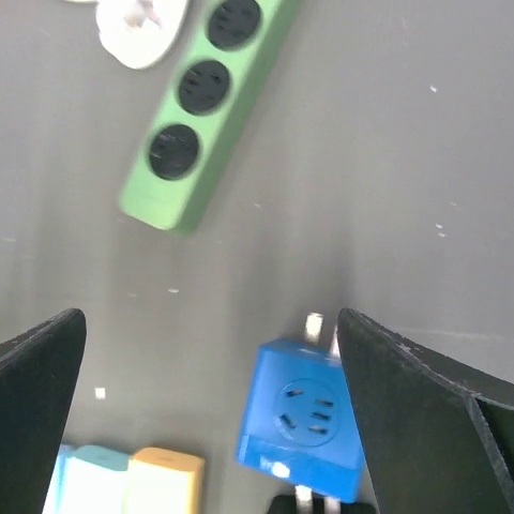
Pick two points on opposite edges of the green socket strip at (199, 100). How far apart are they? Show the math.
Actual span ≈ 5.4 cm
Edges: (169, 87), (245, 122)
Span in pixels = √((245 − 169)² + (122 − 87)²) = 84 px
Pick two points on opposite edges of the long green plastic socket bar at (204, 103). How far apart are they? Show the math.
Actual span ≈ 5.5 cm
Edges: (169, 87), (246, 122)
Span in pixels = √((246 − 169)² + (122 − 87)²) = 85 px
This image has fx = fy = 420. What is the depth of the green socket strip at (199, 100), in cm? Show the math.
Depth = focal length × actual span ÷ span in pixels = 420 × 5.4 ÷ 84 = 27.0 cm
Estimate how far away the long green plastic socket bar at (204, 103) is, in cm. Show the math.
Depth = focal length × actual span ÷ span in pixels = 420 × 5.5 ÷ 85 = 27.2 cm
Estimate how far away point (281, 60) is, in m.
0.283
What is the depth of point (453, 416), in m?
0.077
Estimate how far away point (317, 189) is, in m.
0.266
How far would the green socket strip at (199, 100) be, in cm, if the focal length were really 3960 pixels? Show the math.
Depth = focal length × actual span ÷ span in pixels = 3960 × 5.4 ÷ 84 = 254.6 cm
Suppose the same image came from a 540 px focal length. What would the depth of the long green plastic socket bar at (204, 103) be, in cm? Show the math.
Depth = focal length × actual span ÷ span in pixels = 540 × 5.5 ÷ 85 = 34.9 cm
